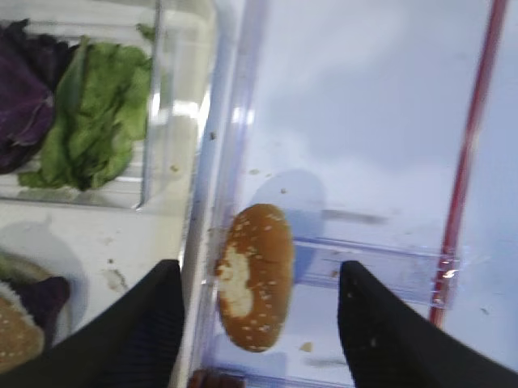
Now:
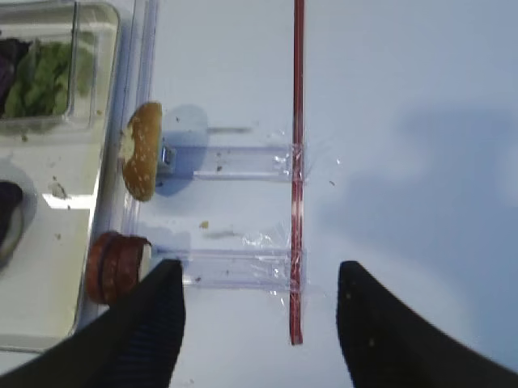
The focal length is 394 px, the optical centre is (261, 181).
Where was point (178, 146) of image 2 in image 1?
hidden
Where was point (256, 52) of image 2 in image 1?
[406, 101]
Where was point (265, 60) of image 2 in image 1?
[418, 116]
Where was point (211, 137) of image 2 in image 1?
[328, 223]
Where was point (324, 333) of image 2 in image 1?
out of view
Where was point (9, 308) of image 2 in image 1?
out of view
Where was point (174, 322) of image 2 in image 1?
on the gripper
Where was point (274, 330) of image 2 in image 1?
out of view
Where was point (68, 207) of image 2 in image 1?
hidden
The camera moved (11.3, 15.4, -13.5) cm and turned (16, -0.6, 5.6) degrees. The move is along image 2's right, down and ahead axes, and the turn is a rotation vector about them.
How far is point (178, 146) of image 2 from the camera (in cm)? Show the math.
Same point in image 1: hidden, so can't triangulate
Estimated depth ≈ 41.0 cm
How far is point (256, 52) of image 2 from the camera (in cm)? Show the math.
Same point in image 1: (406, 101)
Lens distortion: small
Corrected for the turn = (406, 101) rotated by (-16, 0.6, -5.6) degrees = (404, 198)
Parallax in x = 404 − 256 = 148 px
Pixels from centre = 404 − 261 = 143 px
Depth = (focal length × move right − pixels from centre × move ahead) ÷ parallax = (394 × 11.3 − 143 × (-13.5)) ÷ 148 = (4452.2 − (-1930.5)) ÷ 148 = 6382.7 ÷ 148 = 43.1 cm
